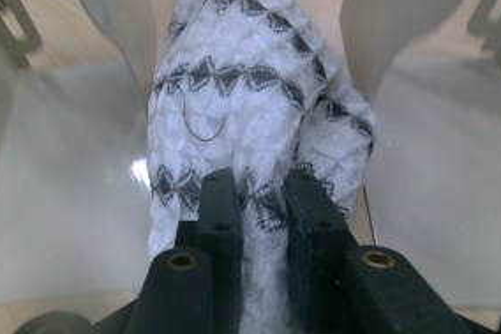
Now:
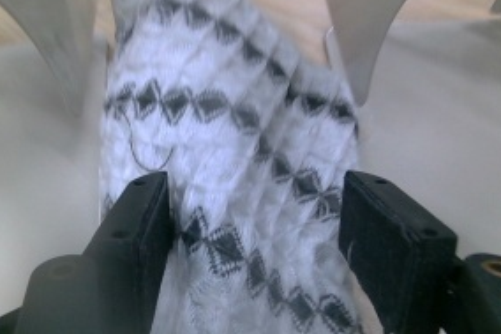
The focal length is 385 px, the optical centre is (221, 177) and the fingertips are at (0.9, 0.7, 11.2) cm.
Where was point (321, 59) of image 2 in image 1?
[348, 79]
